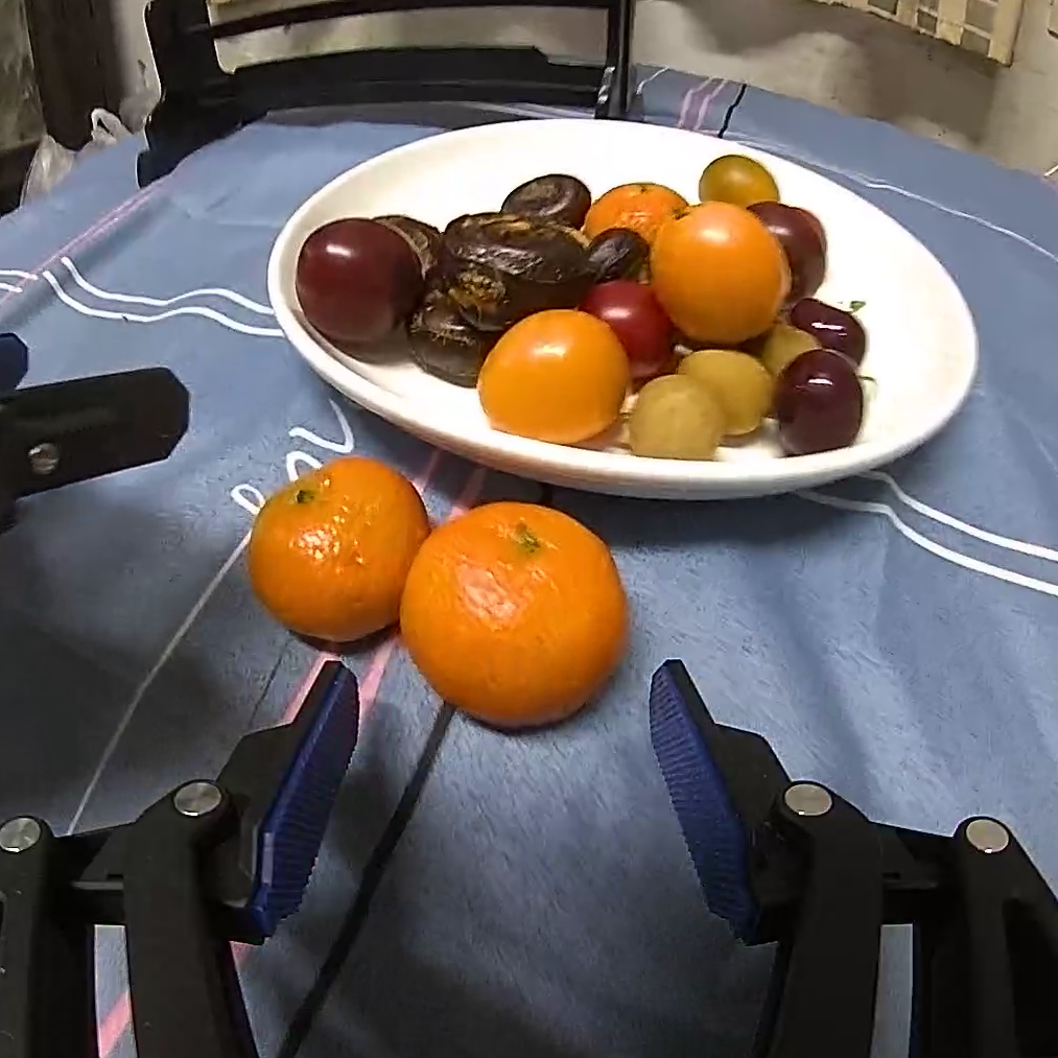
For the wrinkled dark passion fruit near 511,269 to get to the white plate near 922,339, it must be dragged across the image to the right.
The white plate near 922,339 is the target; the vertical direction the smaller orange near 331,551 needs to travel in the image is up.
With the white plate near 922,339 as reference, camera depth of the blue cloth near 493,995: closer.
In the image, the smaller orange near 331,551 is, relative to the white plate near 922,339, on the left.
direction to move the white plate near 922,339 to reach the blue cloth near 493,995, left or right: left
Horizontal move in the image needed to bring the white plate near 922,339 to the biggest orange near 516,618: left.
